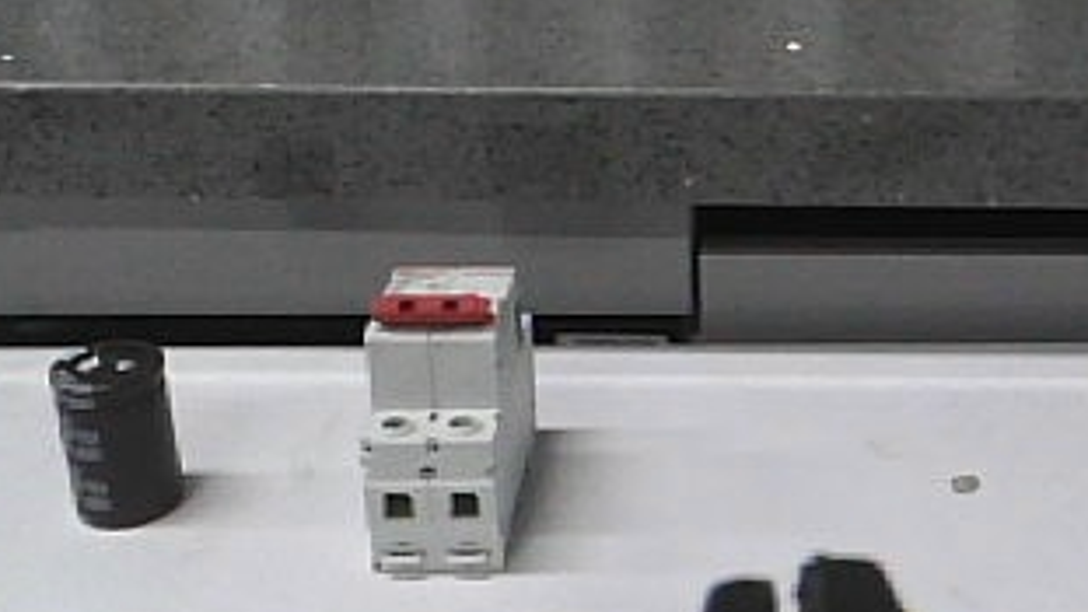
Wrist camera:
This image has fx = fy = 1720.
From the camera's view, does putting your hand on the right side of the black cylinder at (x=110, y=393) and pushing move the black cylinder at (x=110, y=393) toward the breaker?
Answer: no
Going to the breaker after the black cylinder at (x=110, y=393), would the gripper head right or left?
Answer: right
